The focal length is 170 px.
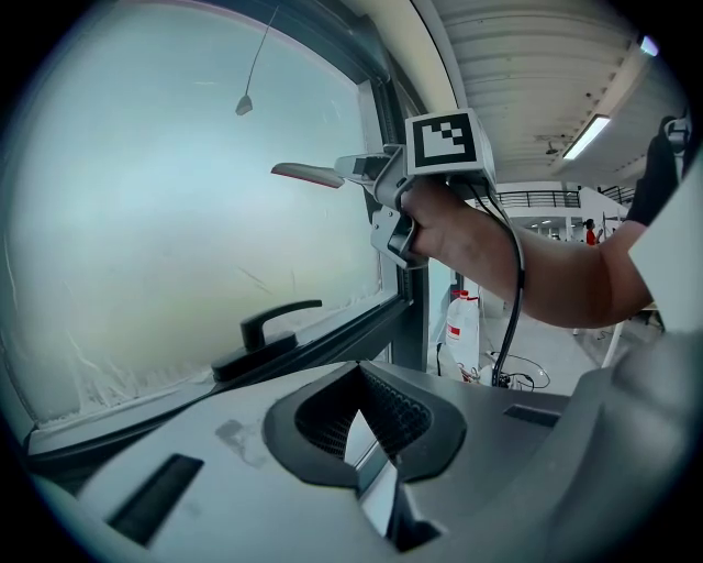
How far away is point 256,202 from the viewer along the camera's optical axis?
21.4 cm

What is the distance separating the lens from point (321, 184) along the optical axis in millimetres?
295

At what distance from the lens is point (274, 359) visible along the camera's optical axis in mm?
202

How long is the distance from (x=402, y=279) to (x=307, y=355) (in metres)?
0.341

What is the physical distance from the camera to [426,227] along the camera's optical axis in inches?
6.21

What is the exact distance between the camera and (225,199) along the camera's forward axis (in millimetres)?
179

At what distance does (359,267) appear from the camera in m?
0.422

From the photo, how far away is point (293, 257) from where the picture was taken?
0.892 feet

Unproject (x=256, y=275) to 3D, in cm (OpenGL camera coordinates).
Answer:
(-14.2, 0.8, -22.2)

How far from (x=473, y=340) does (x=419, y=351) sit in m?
0.963

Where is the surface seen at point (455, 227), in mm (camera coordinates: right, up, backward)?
(95, 51, -139)

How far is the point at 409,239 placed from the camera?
172mm

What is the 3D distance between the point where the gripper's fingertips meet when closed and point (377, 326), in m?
0.235

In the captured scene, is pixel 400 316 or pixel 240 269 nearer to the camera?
pixel 240 269

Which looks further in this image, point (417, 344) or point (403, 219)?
point (417, 344)

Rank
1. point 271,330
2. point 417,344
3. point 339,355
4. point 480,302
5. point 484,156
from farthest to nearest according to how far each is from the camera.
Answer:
point 480,302 → point 417,344 → point 339,355 → point 271,330 → point 484,156

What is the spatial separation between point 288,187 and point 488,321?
10.122 feet

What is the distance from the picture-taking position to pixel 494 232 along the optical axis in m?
0.122

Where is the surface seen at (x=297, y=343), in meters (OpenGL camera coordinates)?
(-0.086, -0.094, -0.234)

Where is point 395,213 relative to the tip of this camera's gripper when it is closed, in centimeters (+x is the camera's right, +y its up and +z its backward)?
(3.6, 12.4, -5.6)

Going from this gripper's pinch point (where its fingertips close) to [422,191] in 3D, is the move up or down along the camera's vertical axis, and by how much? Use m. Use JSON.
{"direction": "up", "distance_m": 0.140}

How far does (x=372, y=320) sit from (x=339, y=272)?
127 millimetres

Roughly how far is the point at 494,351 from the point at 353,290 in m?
2.170

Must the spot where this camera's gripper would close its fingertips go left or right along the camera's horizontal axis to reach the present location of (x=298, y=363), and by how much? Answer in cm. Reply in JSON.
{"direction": "left", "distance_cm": 8.6}

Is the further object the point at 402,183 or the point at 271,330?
the point at 271,330

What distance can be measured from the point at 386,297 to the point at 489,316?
2.963 metres

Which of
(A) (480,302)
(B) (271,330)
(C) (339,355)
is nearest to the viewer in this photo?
(B) (271,330)
